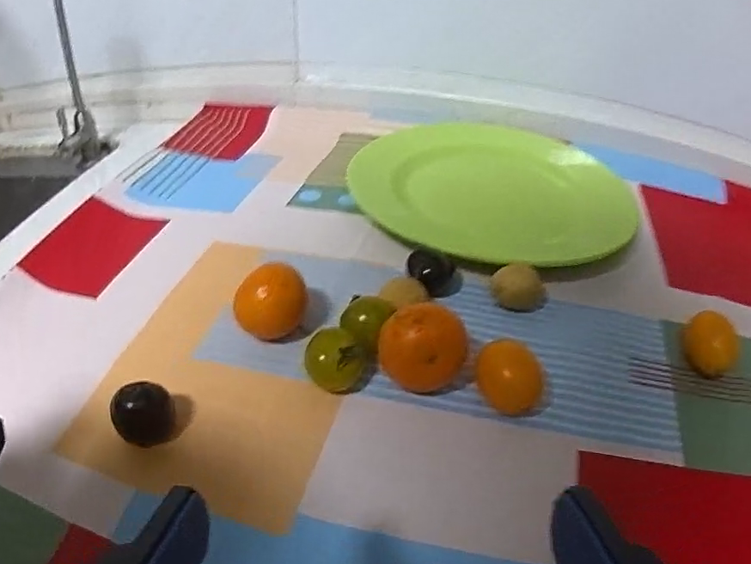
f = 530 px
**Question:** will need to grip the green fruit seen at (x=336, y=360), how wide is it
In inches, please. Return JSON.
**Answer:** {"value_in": 1.1}

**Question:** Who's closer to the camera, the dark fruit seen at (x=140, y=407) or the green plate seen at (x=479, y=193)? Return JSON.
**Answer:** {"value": "dark fruit"}

